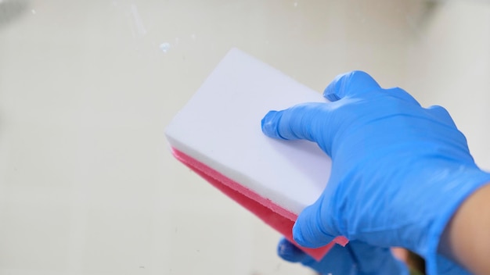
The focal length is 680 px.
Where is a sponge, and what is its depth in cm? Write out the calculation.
Position in the image: (245, 145)
Edges: (209, 76), (323, 255)
Size in the image = √((323 - 209)² + (255 - 76)²) = 212 px
True size ≈ 11.0 cm
Distance = focal length × true size / size in the image = 680 × 11.0 / 212 = 35.3 cm
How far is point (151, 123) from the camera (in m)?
0.45
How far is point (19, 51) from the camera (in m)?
0.46
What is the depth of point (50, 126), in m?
0.44
